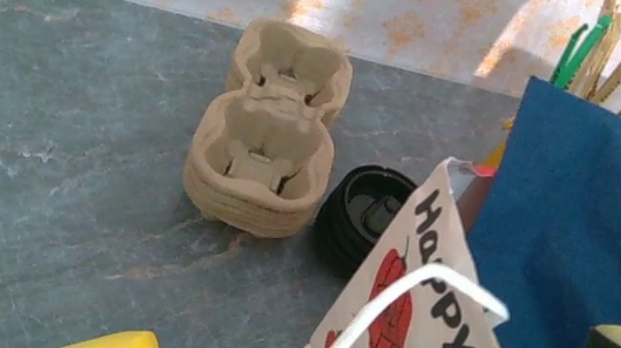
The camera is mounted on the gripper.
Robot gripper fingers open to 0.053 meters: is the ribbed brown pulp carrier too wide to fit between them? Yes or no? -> Yes.
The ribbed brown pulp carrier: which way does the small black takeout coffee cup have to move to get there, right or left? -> Left.
